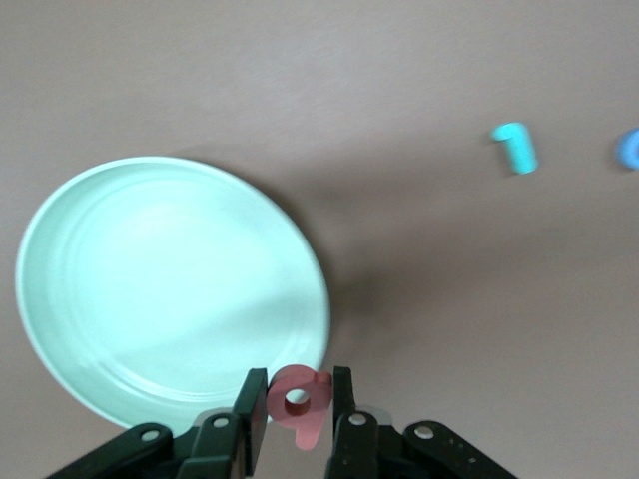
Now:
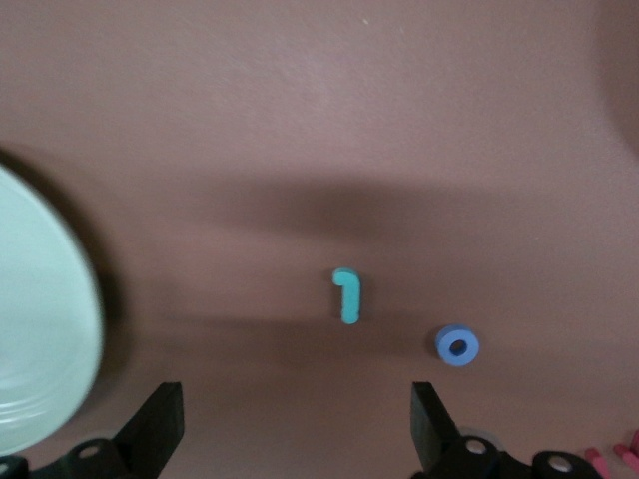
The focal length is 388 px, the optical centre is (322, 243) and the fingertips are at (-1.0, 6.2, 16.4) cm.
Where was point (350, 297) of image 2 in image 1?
[521, 146]
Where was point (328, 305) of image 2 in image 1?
[499, 167]
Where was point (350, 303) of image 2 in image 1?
[524, 152]
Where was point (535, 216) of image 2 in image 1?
out of view
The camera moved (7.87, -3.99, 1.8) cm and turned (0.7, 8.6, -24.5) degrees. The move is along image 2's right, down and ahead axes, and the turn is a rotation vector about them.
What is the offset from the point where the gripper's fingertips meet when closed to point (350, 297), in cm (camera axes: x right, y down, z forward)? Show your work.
Same point in image 1: (521, 146)
Lens distortion: small
Without the rotation = (521, 146) rotated by (-0.7, -8.6, 24.5) degrees = (473, 230)
Parallax in x = 473 - 350 = 123 px
Pixels from centre = 473 - 322 = 151 px
Depth = (focal length * move right - pixels from centre * move ahead) / parallax = (388 * 7.87 - 151 * 1.8) / 123 = (3053.56 - 271.8) / 123 = 2781.76 / 123 = 22.6 cm
Right of the camera = (x - centre x) * depth / focal length = (350 - 322) * 22.6 / 388 = 1.6 cm
Down from the camera = (y - centre y) * depth / focal length = (297 - 243) * 22.6 / 388 = 3.1 cm
From the fingertips = (right, down, depth) - fingertips = (1.6, 3.1, 22.6) - (-1.0, 6.2, 16.4) = (2.6, -3.1, 6.2) cm
Between the fingers? no
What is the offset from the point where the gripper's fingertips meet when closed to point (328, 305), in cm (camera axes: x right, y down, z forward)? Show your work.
Same point in image 1: (499, 167)
Lens distortion: small
Without the rotation = (499, 167) rotated by (-0.7, -8.6, 24.5) degrees = (447, 240)
Parallax in x = 447 - 328 = 119 px
Pixels from centre = 447 - 322 = 125 px
Depth = (focal length * move right - pixels from centre * move ahead) / parallax = (388 * 7.87 - 125 * 1.8) / 119 = (3053.56 - 225) / 119 = 2828.56 / 119 = 23.8 cm
Right of the camera = (x - centre x) * depth / focal length = (328 - 322) * 23.8 / 388 = 0.4 cm
Down from the camera = (y - centre y) * depth / focal length = (305 - 243) * 23.8 / 388 = 3.8 cm
From the fingertips = (right, down, depth) - fingertips = (0.4, 3.8, 23.8) - (-1.0, 6.2, 16.4) = (1.4, -2.4, 7.4) cm
Between the fingers? no
